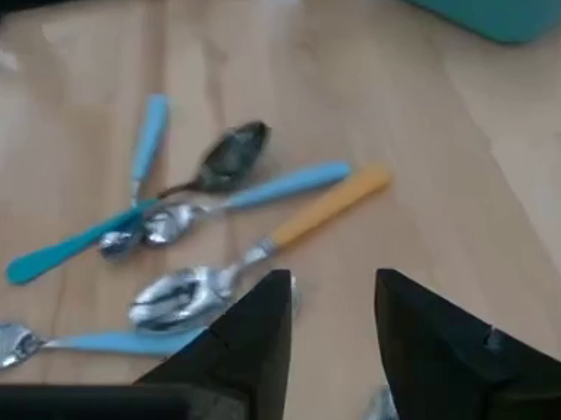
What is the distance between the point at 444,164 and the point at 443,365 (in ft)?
0.920

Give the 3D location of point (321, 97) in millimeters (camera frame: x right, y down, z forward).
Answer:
(33, -91, 383)

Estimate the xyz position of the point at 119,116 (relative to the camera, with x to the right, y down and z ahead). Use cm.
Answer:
(-13.4, -7.8, 39.7)

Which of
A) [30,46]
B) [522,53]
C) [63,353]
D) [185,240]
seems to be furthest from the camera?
[30,46]

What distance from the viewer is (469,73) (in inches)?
14.98

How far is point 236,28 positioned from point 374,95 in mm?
161

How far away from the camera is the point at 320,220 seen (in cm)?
30.9

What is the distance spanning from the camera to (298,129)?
1.198 feet

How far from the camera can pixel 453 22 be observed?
421mm

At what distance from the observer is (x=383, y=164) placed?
1.104ft

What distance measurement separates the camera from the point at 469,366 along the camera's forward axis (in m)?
0.063

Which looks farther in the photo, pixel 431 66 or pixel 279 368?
pixel 431 66

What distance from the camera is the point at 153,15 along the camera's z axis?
1.589 feet

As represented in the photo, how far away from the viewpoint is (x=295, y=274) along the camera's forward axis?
29.4cm

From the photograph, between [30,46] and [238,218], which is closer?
[238,218]

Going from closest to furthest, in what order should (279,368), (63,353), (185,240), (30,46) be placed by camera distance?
(279,368)
(63,353)
(185,240)
(30,46)

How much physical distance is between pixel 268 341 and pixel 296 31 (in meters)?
0.414

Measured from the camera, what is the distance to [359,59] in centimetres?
40.6

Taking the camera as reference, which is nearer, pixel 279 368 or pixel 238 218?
pixel 279 368

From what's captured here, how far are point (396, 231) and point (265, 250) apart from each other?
0.276ft

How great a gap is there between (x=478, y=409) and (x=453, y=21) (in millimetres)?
431

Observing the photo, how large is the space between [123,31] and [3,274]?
271 millimetres

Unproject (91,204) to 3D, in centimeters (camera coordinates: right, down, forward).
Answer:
(-13.7, -0.4, 34.5)
